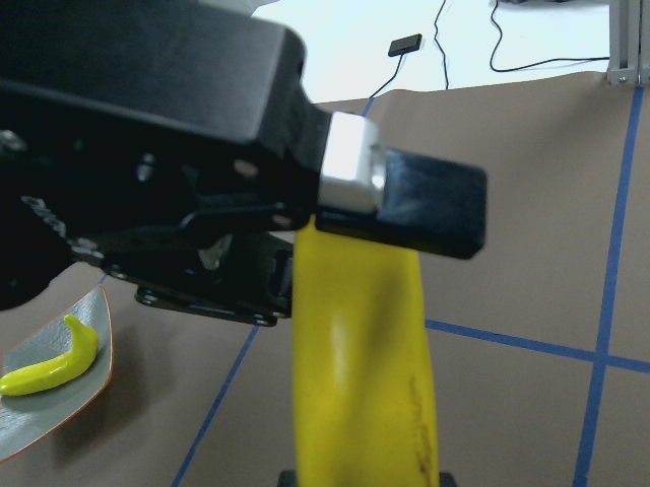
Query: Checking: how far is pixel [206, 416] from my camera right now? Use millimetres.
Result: 587 mm.
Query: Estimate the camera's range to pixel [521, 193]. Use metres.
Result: 0.571 m.
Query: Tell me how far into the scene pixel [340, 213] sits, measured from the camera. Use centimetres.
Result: 10.3 cm.
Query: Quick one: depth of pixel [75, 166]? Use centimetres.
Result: 10.1 cm.
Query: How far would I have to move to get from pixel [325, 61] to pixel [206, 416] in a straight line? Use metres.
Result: 0.917 m.
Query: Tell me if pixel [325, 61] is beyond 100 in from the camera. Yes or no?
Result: No.
